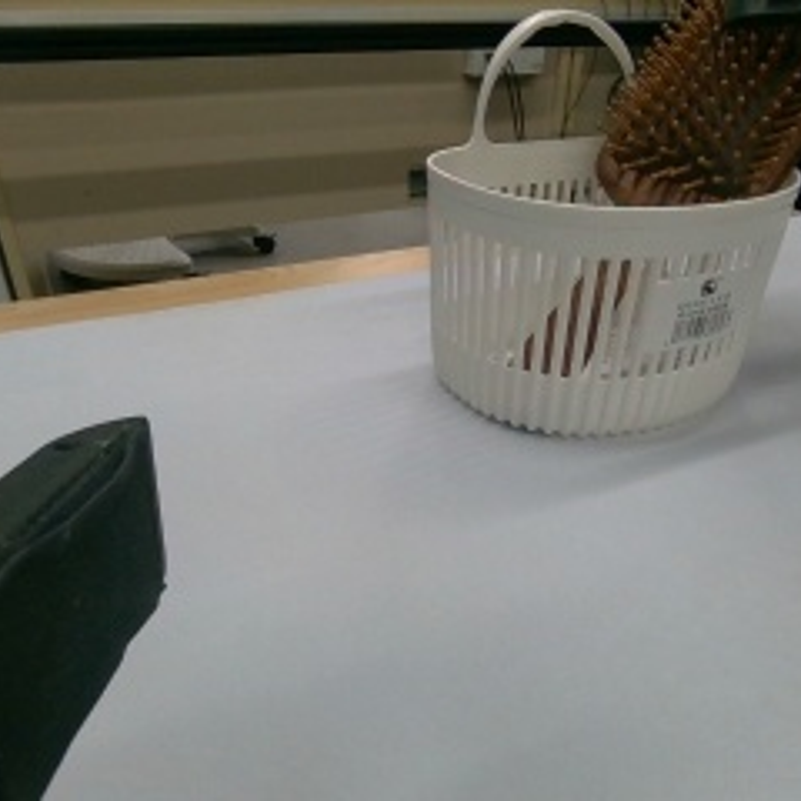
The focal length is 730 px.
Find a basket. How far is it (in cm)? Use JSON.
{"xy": [595, 298], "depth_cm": 26.9}
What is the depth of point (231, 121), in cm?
135.2
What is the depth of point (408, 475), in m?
0.284
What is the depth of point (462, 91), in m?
1.510
